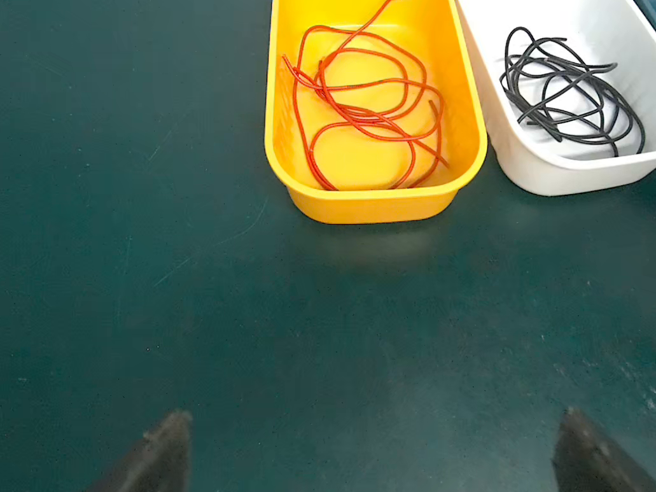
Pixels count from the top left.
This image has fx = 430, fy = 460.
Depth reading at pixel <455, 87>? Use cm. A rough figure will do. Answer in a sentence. Pixel <455, 87> sits about 35 centimeters away.
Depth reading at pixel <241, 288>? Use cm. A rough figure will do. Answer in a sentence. Pixel <241, 288> sits about 34 centimeters away.
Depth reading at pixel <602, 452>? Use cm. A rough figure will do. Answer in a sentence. Pixel <602, 452> sits about 8 centimeters away.
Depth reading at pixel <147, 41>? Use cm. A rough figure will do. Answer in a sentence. Pixel <147, 41> sits about 44 centimeters away.
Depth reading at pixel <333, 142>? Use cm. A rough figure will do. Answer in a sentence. Pixel <333, 142> sits about 38 centimeters away.
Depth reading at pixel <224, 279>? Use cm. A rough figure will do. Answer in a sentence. Pixel <224, 279> sits about 34 centimeters away.
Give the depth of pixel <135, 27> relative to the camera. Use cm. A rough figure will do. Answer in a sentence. The camera is 45 centimeters from pixel <135, 27>.
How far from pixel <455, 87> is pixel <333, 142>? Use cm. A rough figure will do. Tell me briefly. Around 12 centimeters, point to point.
